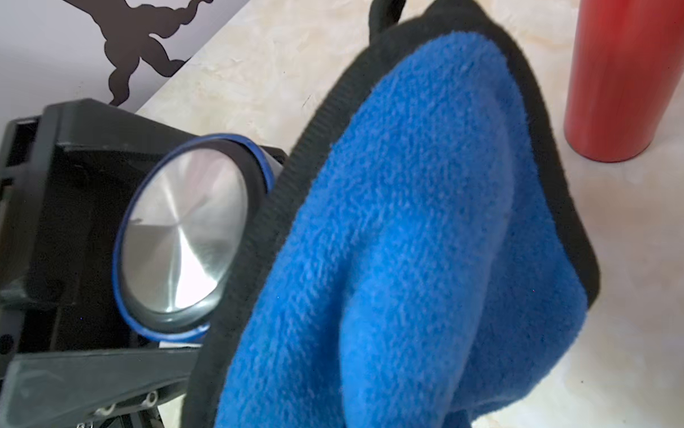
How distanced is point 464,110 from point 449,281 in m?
0.033

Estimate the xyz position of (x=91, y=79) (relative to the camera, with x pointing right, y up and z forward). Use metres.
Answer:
(-0.360, 0.183, 0.586)

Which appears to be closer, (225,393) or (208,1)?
(225,393)

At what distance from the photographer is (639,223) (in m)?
0.295

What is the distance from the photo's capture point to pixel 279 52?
540 mm

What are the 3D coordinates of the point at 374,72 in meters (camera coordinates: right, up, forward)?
(0.007, 0.028, 0.081)

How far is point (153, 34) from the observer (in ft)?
1.948

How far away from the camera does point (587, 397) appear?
0.833ft

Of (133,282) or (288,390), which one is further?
(133,282)

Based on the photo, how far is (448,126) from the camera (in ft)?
0.250

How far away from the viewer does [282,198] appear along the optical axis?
8.4cm

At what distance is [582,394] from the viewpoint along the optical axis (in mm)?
255

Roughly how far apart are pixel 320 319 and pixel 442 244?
0.031 metres

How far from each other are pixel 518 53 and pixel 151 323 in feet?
0.428

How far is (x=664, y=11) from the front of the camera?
0.169m

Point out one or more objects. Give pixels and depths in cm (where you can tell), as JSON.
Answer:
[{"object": "cloth", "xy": [405, 263], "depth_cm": 7.6}, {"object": "lid", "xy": [188, 239]}]

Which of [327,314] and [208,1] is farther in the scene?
[208,1]

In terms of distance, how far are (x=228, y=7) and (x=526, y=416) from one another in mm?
654
